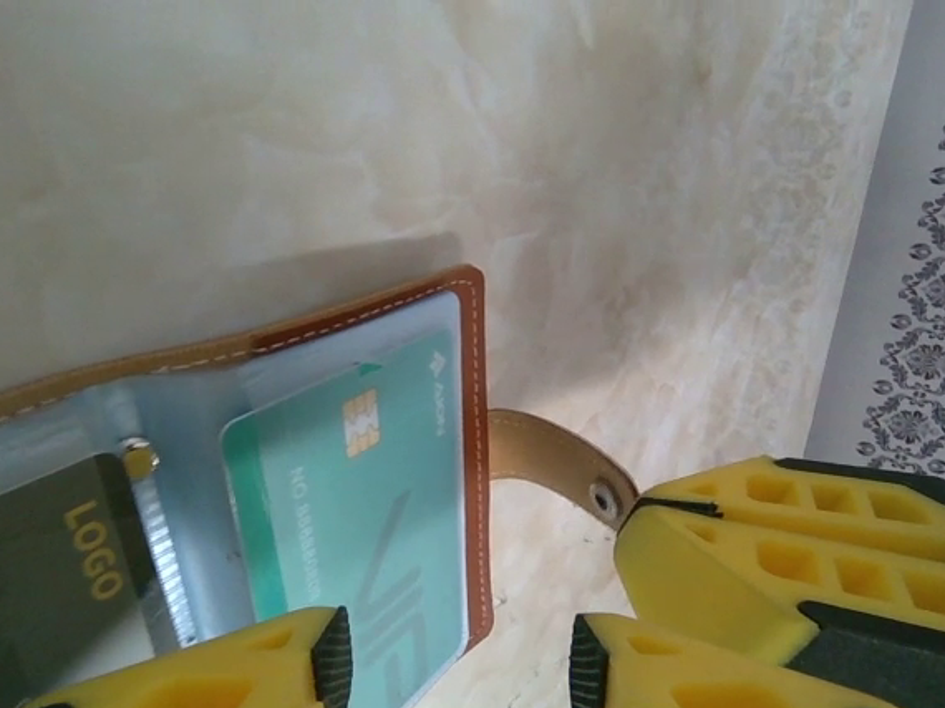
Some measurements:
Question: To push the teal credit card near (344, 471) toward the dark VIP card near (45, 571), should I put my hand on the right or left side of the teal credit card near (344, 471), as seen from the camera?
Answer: right

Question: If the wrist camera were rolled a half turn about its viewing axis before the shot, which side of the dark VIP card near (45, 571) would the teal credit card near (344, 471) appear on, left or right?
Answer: left

